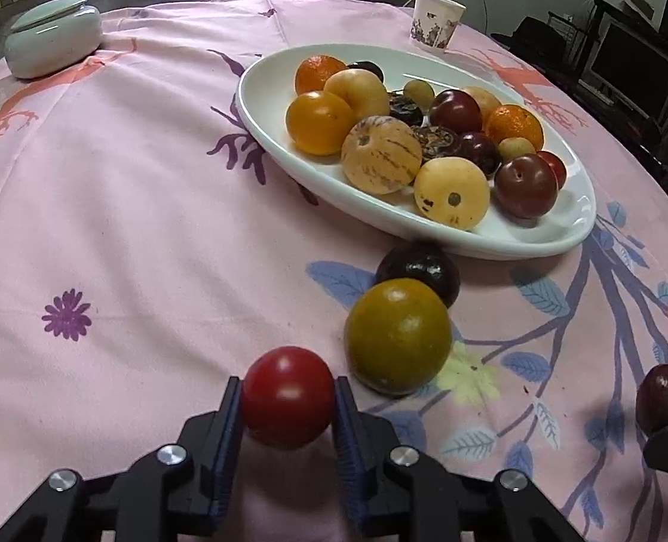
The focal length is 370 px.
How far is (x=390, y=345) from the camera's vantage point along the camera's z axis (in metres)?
0.114

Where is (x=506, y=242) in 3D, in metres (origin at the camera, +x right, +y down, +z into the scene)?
(0.076, -0.013, 0.148)

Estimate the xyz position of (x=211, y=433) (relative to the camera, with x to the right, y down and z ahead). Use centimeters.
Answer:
(-3.1, 4.2, 8.4)

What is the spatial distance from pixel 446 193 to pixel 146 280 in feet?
0.466

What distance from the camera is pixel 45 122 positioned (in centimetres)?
21.9

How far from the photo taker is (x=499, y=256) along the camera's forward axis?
159 millimetres

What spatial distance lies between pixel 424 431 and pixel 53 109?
1.199 feet

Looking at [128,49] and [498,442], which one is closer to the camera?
[498,442]

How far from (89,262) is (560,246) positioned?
0.229 metres

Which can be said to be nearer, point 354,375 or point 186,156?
point 354,375

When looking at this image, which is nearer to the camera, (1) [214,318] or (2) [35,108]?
(1) [214,318]

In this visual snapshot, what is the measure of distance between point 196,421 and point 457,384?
0.332 feet

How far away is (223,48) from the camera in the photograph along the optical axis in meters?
0.338

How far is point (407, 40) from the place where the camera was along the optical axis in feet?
1.462

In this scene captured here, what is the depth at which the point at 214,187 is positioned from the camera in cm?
19.1

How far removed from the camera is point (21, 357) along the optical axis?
108 mm

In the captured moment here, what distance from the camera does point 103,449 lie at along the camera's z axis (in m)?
0.098

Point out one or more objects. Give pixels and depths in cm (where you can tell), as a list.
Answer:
- pink flowered tablecloth (77, 200): 16.9 cm
- pale green lidded jar (53, 36): 26.6 cm
- dark plum (420, 270): 14.5 cm
- white oval plate (567, 228)
- red tomato (287, 404): 9.8 cm
- paper cup (436, 19): 39.4 cm
